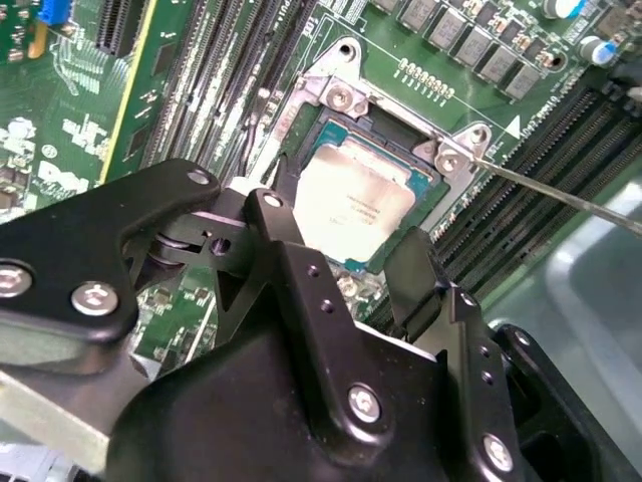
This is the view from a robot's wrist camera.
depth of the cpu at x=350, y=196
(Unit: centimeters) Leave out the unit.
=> 15.2
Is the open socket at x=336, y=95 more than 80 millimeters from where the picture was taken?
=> Yes.
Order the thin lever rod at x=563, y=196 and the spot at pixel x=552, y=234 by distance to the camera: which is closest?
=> thin lever rod at x=563, y=196
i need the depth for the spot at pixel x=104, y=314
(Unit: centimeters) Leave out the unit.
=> 6.0
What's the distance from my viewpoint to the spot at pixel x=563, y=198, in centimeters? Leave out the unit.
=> 10.7
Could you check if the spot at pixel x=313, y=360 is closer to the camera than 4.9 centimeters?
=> No.
